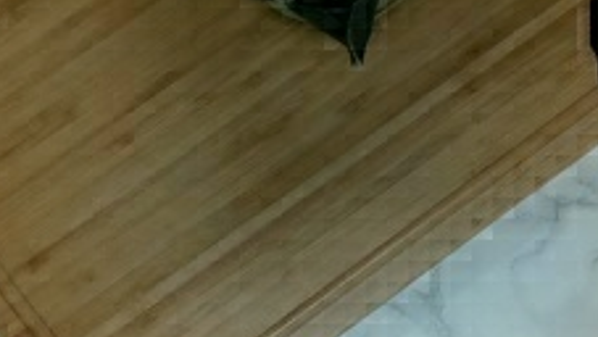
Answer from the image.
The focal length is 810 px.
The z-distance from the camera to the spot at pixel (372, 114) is 44.6 centimetres.
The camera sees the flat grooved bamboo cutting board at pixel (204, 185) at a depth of 44.2 centimetres.
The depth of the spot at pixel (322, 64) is 45.4 centimetres.
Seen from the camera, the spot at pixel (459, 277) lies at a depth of 43.5 centimetres.
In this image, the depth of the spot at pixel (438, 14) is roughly 45.7 centimetres.
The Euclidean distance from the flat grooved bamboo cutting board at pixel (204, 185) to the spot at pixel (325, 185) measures 6.6 centimetres.
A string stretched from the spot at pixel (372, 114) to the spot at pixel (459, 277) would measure 10.1 centimetres.
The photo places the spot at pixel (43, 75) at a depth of 46.4 centimetres.
